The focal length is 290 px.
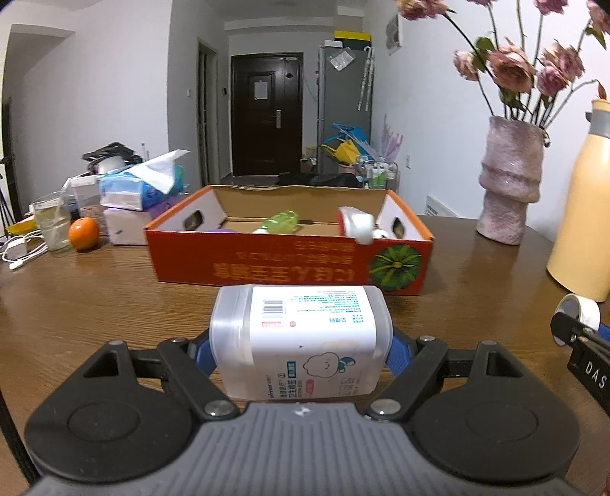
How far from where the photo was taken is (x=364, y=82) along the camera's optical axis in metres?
2.541

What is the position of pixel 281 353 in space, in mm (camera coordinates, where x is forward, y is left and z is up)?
(118, 9, -43)

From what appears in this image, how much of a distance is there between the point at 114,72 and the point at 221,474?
328.8 cm

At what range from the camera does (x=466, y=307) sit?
0.956 ft

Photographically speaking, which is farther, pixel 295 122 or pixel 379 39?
pixel 295 122

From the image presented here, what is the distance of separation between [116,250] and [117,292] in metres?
0.150

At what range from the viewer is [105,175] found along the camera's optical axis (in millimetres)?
432

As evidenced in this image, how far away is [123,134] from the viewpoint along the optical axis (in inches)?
89.19

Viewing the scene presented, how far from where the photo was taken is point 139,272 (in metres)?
0.351

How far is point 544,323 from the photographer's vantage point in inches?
9.83

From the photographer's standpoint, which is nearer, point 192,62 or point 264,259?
point 264,259

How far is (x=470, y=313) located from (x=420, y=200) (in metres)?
1.425

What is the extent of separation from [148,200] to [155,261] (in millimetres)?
145

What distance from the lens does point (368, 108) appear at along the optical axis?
2681 millimetres

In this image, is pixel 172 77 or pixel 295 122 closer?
pixel 172 77

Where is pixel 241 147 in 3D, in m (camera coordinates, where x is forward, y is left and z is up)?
(4.478, 1.051, 1.796)

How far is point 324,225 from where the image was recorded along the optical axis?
51.5 cm

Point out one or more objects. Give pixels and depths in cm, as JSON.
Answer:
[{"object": "green bottle", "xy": [282, 221], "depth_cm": 45.1}, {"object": "wooden table", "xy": [95, 305], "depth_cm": 27.7}, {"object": "white plastic container", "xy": [301, 336], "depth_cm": 11.8}]
